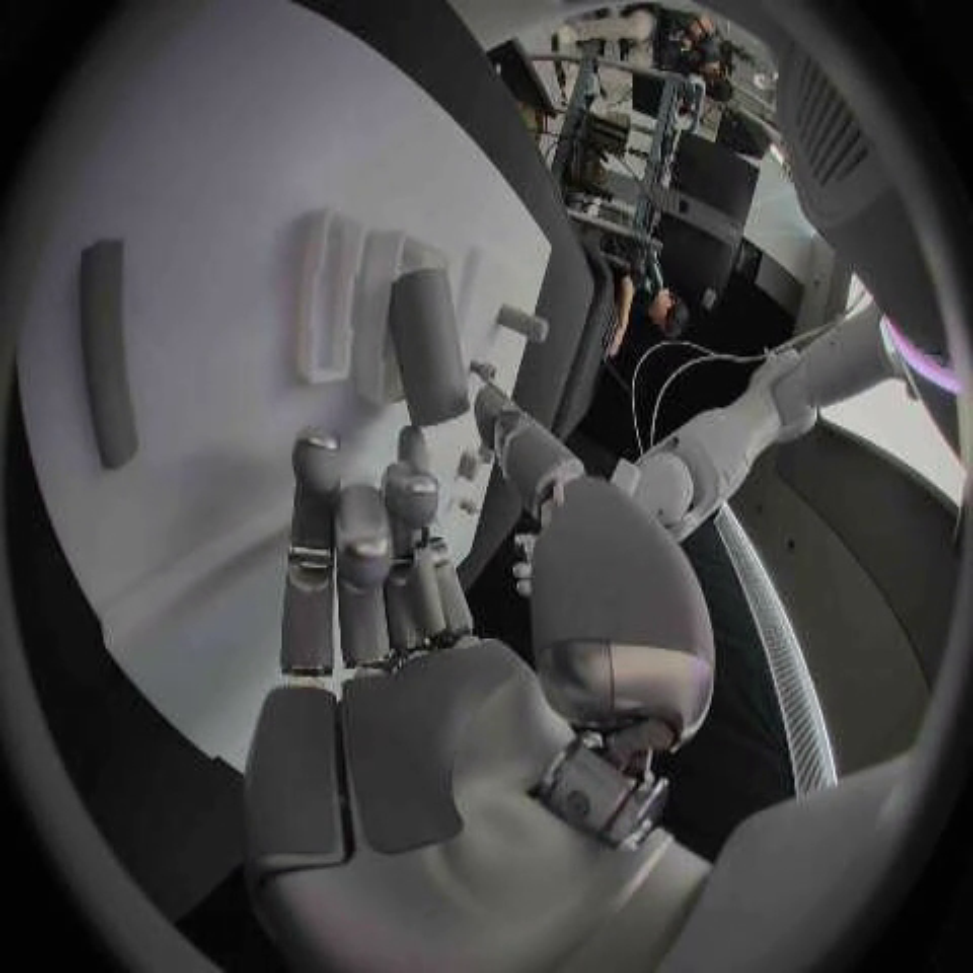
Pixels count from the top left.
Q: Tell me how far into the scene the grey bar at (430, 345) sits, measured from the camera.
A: 0.112 m
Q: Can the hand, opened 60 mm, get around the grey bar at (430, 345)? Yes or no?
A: Yes
